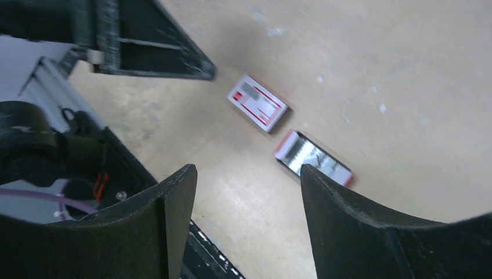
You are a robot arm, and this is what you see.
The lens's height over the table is 27.0 cm.
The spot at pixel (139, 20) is 15.1 cm above the table.
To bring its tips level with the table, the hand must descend 13.3 cm.
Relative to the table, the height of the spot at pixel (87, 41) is 17.1 cm.
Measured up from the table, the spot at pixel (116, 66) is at 15.8 cm.
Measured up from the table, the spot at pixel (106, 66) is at 16.2 cm.
